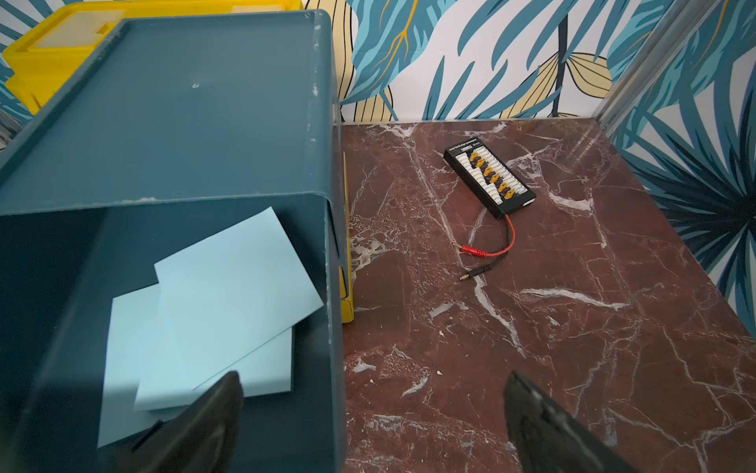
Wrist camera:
Input: Determine whether the black connector board or the blue sticky note at <237, 289> is closer to the camera.
Output: blue sticky note
Input: Compute the real length of the black connector board. [meters] No need to be exact. Digits only.
Output: 0.14
